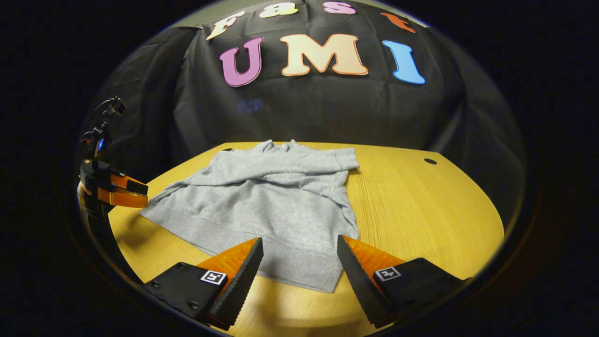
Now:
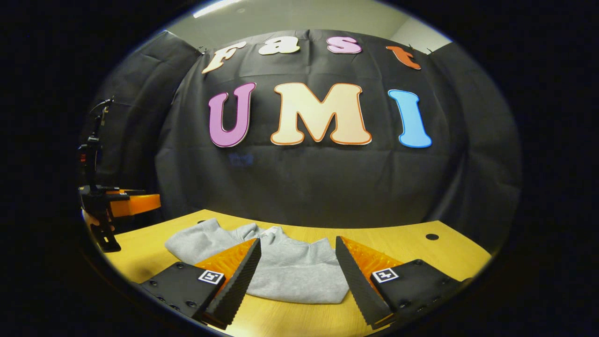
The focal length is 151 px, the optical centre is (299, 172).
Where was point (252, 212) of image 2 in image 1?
[269, 134]
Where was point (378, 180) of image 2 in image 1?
[376, 104]
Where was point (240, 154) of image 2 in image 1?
[255, 88]
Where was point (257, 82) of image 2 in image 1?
[264, 36]
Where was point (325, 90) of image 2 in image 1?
[325, 38]
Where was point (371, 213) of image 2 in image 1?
[372, 132]
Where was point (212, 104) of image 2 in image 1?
[223, 57]
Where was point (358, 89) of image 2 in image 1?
[354, 38]
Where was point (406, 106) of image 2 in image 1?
[400, 53]
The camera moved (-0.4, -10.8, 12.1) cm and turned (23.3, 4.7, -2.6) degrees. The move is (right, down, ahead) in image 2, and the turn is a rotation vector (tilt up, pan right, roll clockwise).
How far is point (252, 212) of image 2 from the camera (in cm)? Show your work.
Match in image 1: (269, 134)
Lens distortion: too large to triangulate
Depth ~ 60.0 cm
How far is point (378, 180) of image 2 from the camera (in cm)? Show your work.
Match in image 1: (376, 104)
Lens distortion: too large to triangulate
Depth ~ 49.5 cm
